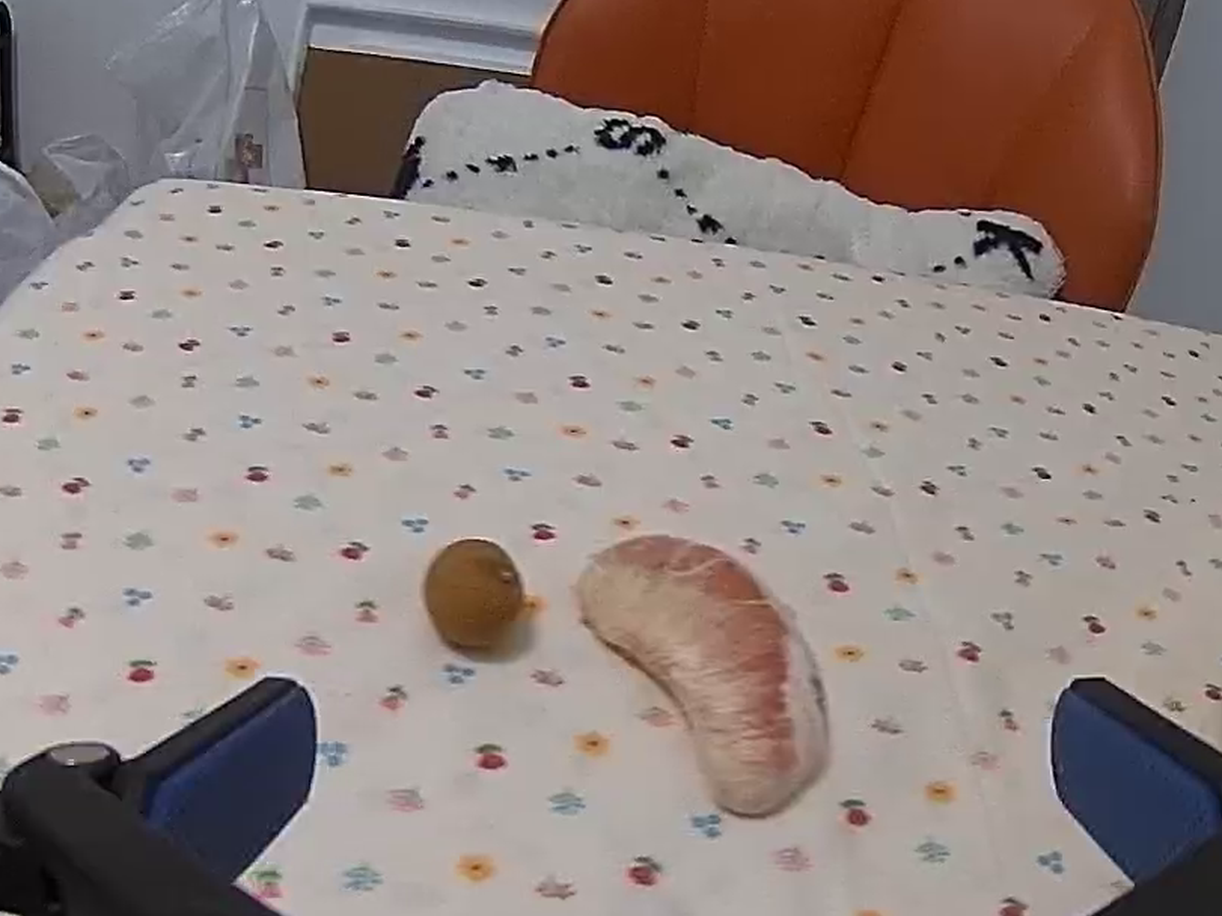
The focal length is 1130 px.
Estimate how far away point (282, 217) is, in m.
0.47
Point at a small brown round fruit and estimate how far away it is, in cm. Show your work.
Pixel: (472, 595)
Endpoints: (452, 542), (498, 655)
Size in the image = √((498 − 452)² + (655 − 542)²) = 122 px
Physical size ≈ 3.1 cm
Distance from the camera = focal length × physical size ÷ size in the image = 1130 × 3.1 ÷ 122 = 28.7 cm
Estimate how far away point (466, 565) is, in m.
0.28
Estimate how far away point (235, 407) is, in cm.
34.5
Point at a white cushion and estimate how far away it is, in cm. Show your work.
Pixel: (733, 193)
Endpoints: (411, 135), (1048, 235)
Size in the image = √((1048 − 411)² + (235 − 135)²) = 645 px
Physical size ≈ 46.0 cm
Distance from the camera = focal length × physical size ÷ size in the image = 1130 × 46.0 ÷ 645 = 80.6 cm
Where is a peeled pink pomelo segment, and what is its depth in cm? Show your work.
Pixel: (717, 675)
Endpoints: (668, 698), (784, 612)
Size in the image = √((784 − 668)² + (698 − 612)²) = 144 px
Physical size ≈ 3.7 cm
Distance from the camera = focal length × physical size ÷ size in the image = 1130 × 3.7 ÷ 144 = 29.0 cm
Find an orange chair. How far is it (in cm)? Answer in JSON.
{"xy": [861, 65], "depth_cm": 83.8}
